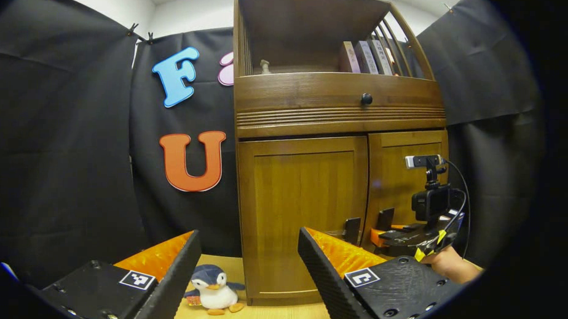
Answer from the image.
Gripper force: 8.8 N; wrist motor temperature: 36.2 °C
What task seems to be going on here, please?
Possibly opening or closing a cabinet
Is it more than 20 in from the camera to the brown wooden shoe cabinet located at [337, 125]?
nope
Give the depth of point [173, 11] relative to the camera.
38.0 in
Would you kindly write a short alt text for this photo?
Gripper jaws face a wooden cabinet, with a plush penguin below and colourful letters on a black backdrop.
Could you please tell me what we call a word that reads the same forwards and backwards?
A palindrome
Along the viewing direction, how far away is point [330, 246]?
4.8 in
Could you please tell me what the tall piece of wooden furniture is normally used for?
Storing things
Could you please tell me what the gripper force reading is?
The gripper force reading is 8.8 N.
